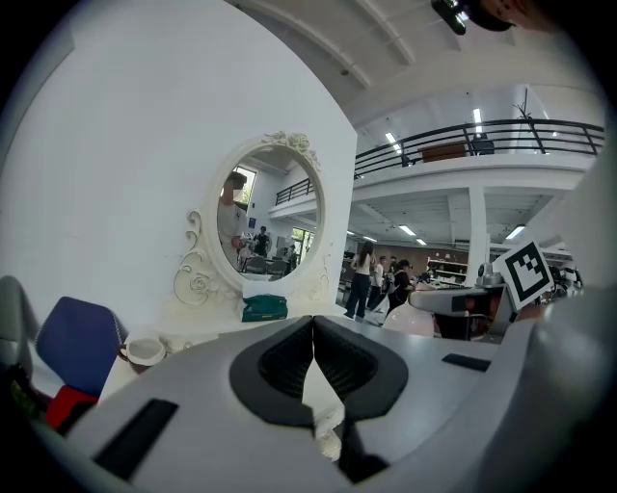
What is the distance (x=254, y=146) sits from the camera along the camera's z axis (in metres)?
0.45

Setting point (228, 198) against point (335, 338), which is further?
point (228, 198)

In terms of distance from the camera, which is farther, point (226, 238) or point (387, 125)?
point (387, 125)

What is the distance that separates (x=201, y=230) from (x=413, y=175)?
2.94m

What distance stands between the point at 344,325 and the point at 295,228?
556 millimetres

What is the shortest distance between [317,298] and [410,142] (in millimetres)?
3770

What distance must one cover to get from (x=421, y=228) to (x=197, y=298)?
18.137 ft

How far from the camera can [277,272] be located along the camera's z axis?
0.58 metres

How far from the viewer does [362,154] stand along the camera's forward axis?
304.2 cm

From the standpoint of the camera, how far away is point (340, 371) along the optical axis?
7.3 centimetres

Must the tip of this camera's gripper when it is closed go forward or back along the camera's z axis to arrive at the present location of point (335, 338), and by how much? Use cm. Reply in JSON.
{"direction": "back", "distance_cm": 3.1}

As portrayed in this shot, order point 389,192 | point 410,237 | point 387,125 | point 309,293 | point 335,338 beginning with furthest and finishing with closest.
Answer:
point 410,237 → point 387,125 → point 389,192 → point 309,293 → point 335,338

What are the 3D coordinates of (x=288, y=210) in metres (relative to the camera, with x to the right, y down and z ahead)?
(-0.086, -0.149, 0.593)

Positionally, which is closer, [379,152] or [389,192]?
[389,192]

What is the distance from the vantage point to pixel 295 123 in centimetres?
53.5

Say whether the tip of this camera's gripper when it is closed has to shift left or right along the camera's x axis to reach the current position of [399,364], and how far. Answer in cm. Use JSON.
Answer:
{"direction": "right", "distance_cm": 3.1}

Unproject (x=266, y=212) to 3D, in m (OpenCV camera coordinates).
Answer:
(-0.164, -0.129, 0.537)

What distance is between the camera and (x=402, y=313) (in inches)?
6.27

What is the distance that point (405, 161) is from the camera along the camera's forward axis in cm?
234.4

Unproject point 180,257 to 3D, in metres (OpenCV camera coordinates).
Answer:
(-0.388, 0.035, 0.355)

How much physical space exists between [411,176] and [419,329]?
2.89m

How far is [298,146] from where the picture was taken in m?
0.54

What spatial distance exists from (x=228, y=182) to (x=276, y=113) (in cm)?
37.3

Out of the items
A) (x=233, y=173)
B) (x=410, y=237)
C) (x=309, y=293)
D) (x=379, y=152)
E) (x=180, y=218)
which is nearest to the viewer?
(x=180, y=218)

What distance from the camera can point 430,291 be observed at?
149 millimetres

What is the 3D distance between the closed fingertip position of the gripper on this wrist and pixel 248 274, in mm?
459

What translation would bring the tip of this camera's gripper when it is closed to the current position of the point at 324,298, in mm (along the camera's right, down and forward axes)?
(68, 212, 605)
